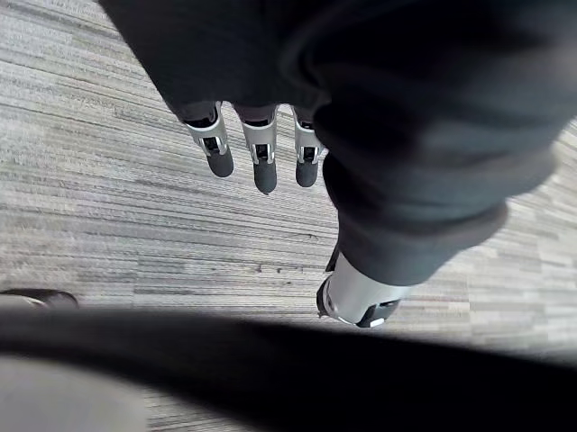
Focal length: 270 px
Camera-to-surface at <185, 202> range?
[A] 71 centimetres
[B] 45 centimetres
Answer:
B
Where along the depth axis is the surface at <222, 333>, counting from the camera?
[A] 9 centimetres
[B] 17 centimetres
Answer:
A
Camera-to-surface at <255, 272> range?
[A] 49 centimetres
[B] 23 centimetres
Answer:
A
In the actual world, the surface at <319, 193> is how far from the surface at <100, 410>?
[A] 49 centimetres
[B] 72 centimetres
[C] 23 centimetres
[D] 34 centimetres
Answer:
A
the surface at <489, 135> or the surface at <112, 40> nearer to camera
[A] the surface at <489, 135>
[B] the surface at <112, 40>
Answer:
A
